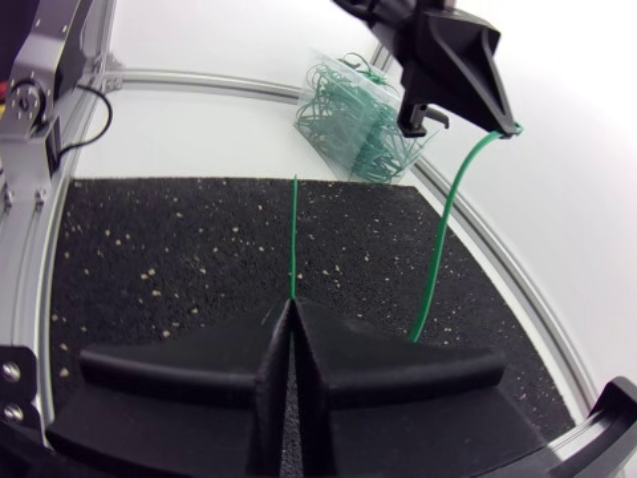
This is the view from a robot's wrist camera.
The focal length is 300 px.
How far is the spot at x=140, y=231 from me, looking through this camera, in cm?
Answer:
26 centimetres
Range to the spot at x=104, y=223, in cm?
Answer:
25 centimetres
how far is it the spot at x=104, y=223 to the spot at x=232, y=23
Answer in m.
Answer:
0.54 metres
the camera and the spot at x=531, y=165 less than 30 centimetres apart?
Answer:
no
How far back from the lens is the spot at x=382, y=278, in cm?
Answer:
36 centimetres
